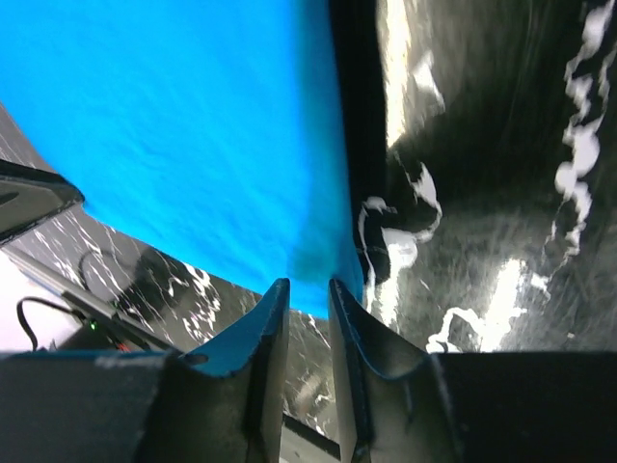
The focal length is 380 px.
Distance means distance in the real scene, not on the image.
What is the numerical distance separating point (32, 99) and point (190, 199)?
0.119 meters

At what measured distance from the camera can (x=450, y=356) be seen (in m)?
0.034

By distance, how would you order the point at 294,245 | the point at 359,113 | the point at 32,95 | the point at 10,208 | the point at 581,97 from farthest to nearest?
the point at 10,208 → the point at 32,95 → the point at 294,245 → the point at 359,113 → the point at 581,97

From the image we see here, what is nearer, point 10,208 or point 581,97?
point 581,97

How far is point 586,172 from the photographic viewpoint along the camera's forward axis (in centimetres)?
9.0

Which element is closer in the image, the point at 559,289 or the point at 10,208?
the point at 559,289

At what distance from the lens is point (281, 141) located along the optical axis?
0.125 meters

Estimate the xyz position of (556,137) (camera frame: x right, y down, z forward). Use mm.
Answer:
(58, -23, 89)

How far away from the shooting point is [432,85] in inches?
3.81

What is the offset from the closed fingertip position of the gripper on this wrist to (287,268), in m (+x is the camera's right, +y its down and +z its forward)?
(-0.009, -0.005, 0.018)

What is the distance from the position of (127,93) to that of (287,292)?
0.362 ft

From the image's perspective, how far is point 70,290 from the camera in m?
0.551

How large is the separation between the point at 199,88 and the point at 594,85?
0.377 feet

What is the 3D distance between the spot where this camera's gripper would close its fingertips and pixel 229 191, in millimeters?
51

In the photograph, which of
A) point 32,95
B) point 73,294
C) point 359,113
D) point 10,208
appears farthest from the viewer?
point 73,294

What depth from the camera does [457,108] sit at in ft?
0.319

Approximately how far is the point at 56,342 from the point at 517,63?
0.619 meters

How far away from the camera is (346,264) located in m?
0.148

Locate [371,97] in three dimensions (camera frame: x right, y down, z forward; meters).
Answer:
(0.017, -0.040, 0.108)

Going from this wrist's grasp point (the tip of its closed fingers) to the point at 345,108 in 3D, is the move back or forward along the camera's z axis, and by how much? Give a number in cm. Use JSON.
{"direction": "back", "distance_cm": 3.4}

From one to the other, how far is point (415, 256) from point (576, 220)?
0.170 feet

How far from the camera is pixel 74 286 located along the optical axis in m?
0.525

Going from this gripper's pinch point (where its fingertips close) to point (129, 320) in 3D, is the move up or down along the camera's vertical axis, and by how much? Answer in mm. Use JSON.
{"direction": "down", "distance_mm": 86}

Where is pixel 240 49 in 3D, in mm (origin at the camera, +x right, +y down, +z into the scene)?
(-21, -55, 111)

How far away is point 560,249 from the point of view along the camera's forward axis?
4.17 inches

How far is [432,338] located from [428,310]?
0.018m
